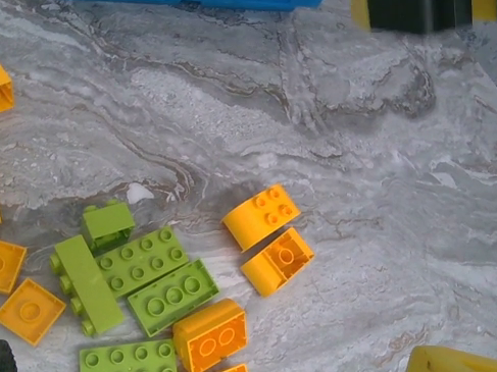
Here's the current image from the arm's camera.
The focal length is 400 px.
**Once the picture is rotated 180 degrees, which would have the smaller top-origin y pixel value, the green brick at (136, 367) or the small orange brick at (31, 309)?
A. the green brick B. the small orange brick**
A

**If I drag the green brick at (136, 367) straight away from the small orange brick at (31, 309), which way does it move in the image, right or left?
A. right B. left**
A

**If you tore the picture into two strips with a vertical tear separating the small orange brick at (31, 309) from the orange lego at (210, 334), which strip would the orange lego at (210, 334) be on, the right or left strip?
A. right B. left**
A

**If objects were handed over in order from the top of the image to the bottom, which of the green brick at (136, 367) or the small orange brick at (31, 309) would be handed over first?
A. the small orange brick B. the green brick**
A

